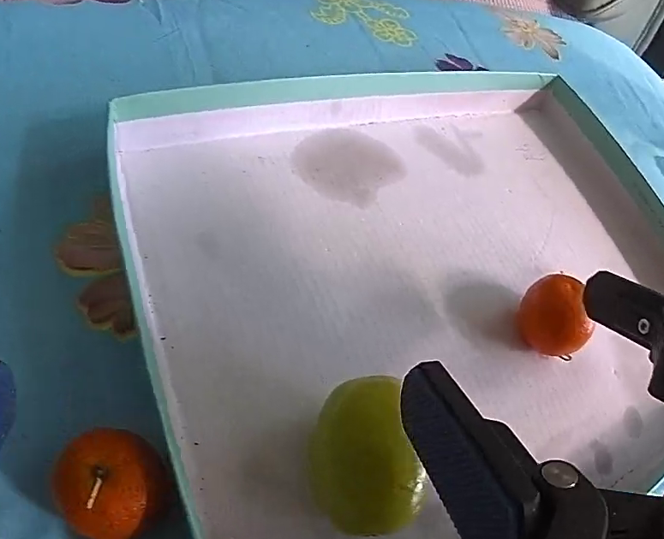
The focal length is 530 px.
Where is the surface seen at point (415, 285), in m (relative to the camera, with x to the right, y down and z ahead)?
(0.036, 0.007, 0.223)

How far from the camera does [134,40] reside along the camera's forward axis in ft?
0.869

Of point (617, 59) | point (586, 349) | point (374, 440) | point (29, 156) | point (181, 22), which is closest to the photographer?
point (374, 440)

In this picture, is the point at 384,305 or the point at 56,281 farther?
the point at 384,305

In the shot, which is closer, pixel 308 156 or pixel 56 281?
pixel 56 281

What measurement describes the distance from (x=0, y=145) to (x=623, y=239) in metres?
0.343

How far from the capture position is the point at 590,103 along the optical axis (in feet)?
1.202

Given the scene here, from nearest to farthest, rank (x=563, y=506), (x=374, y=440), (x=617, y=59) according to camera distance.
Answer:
(x=563, y=506) < (x=374, y=440) < (x=617, y=59)

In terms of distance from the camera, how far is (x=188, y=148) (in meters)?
0.229

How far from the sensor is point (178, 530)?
14.8 centimetres

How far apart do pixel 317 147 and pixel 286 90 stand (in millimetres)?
33

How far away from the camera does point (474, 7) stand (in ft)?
1.314

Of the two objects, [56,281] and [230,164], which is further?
[230,164]

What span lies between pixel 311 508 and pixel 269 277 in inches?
3.53

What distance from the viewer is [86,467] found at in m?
0.129

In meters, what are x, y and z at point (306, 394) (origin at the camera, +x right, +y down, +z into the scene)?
(-0.008, 0.044, 0.183)

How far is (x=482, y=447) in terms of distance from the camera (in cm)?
8.6

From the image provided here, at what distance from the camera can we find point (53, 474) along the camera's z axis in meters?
0.129

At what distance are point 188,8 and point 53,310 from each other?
0.223m

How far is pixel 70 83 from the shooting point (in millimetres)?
235

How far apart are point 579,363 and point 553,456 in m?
0.049

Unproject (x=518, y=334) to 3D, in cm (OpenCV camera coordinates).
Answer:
(8.4, 3.0, 22.5)

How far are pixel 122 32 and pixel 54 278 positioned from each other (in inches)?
6.60
